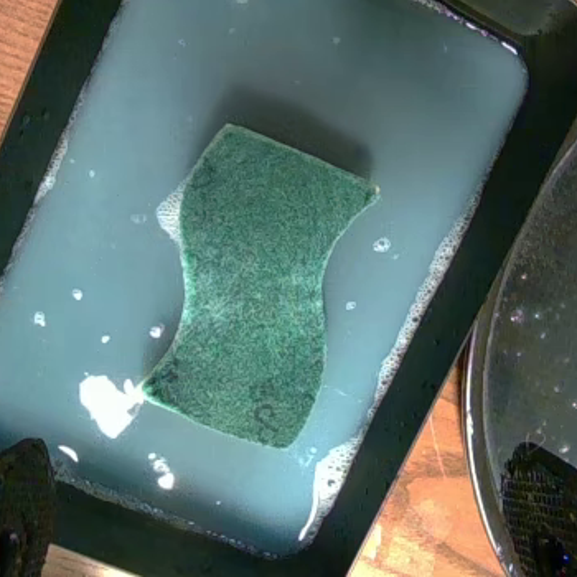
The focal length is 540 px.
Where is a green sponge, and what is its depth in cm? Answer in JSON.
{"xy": [269, 206], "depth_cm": 22.2}
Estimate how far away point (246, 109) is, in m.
0.226
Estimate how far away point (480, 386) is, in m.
0.245
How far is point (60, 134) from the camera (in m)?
0.218
